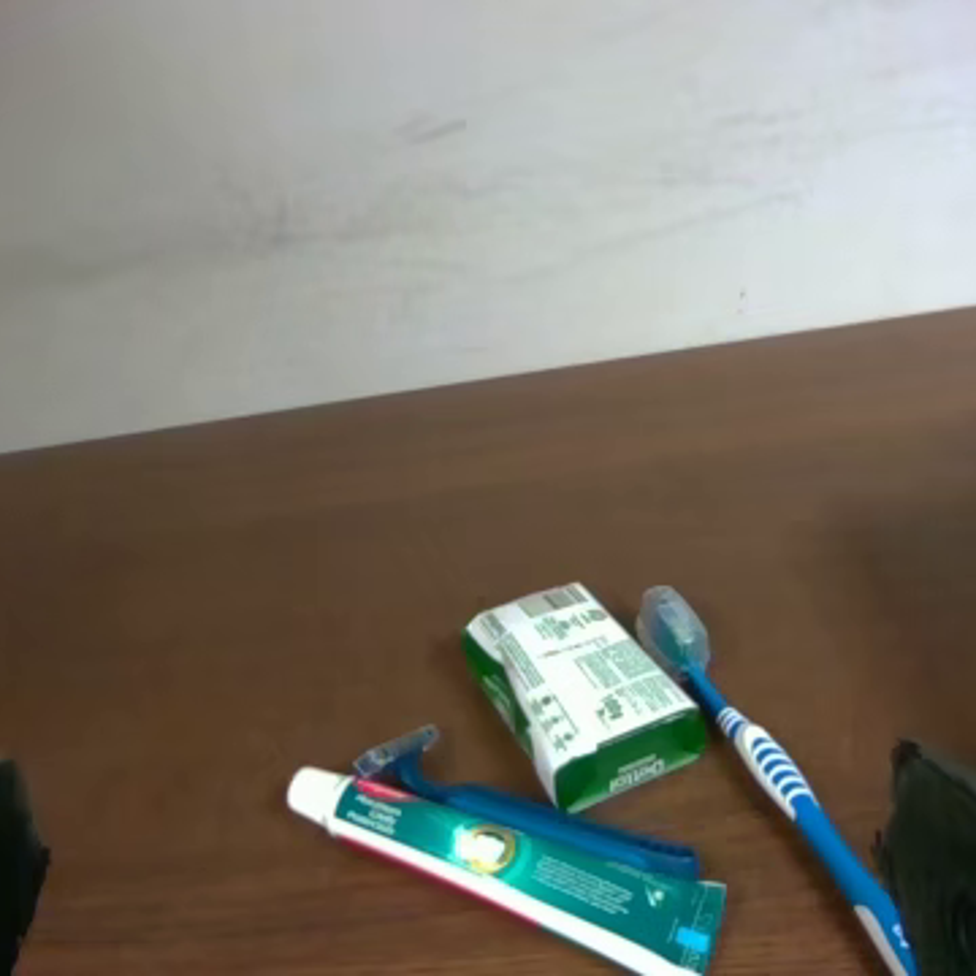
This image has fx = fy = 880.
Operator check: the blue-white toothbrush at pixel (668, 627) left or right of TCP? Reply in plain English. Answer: In the photo, the blue-white toothbrush at pixel (668, 627) is found to the right of the gripper.
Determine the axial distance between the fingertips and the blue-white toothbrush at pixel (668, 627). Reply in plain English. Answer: Depth-wise, along the approach, the blue-white toothbrush at pixel (668, 627) lies in front of the fingers by 213 mm.
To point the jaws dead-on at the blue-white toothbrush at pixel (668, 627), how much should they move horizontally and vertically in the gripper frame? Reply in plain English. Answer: The sideways and vertical offset from the gripper's axis to the blue-white toothbrush at pixel (668, 627) is 78 mm right and 126 mm down.
